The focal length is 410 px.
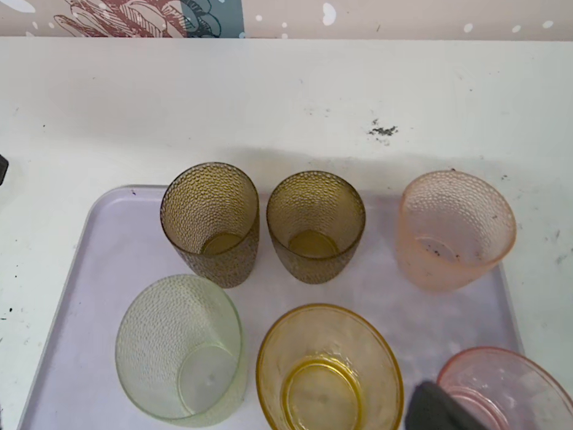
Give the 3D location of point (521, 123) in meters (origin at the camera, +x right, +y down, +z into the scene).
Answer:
(0.229, -0.089, 0.467)

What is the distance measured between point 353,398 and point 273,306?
8.6cm

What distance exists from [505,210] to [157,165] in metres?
0.326

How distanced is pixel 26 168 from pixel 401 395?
0.450 meters

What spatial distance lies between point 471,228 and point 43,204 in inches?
16.67

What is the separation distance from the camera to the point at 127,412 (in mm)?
338

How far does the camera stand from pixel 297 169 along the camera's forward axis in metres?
0.447

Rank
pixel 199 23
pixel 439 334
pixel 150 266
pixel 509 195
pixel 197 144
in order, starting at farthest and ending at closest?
pixel 199 23, pixel 197 144, pixel 509 195, pixel 150 266, pixel 439 334

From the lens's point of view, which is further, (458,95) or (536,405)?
(458,95)

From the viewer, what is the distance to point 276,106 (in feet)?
1.605

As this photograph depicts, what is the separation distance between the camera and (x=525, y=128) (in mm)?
463

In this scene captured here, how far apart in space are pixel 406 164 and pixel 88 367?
0.351 meters

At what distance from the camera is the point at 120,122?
487 mm

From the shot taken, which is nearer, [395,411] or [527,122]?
[395,411]

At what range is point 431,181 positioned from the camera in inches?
13.62

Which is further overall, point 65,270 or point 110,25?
point 110,25

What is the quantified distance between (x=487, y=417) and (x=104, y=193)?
1.230ft

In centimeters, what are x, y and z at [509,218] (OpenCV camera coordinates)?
(14.9, 0.0, 32.8)

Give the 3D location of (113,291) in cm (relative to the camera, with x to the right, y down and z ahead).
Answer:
(-16.7, 6.9, 38.3)

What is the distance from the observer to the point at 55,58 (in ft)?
1.805

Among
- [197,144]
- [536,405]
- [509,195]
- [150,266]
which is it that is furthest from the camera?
[197,144]

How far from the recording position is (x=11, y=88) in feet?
1.717

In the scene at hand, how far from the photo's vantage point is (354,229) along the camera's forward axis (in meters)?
0.349
